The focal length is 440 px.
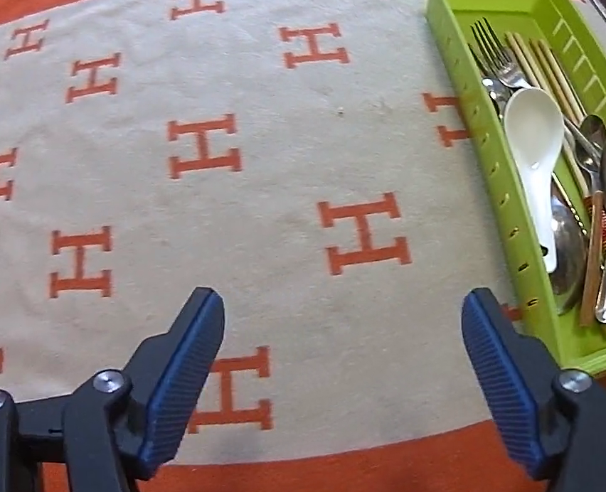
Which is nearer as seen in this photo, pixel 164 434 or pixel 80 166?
pixel 164 434

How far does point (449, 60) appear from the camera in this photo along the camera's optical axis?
0.903 ft

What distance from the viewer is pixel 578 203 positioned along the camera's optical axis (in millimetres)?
244

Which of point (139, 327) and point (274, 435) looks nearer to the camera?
point (274, 435)

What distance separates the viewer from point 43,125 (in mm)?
283

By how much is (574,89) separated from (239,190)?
0.845ft

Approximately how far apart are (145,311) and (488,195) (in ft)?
0.706

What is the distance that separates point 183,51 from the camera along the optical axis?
0.980ft

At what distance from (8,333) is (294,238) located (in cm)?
19.8

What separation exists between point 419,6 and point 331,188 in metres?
0.184

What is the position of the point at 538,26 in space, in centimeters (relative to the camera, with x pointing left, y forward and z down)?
(-20.0, 29.9, -18.2)

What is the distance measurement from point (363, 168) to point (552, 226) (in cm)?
12.0

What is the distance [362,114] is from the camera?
27.4 cm

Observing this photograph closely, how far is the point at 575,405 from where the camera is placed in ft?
0.215

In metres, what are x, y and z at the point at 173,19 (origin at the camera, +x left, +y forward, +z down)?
(0.110, 0.312, -0.179)

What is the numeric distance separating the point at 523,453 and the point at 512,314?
18.0cm

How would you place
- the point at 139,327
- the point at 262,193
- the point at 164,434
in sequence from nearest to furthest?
1. the point at 164,434
2. the point at 139,327
3. the point at 262,193

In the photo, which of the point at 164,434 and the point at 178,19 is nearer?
the point at 164,434

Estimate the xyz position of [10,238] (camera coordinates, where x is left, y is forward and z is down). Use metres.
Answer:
(0.202, 0.254, 0.004)

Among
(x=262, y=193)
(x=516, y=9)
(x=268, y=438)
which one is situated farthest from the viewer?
(x=516, y=9)

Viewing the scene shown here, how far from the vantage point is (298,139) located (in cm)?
27.0

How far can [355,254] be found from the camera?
0.245m

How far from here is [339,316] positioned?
0.233 metres
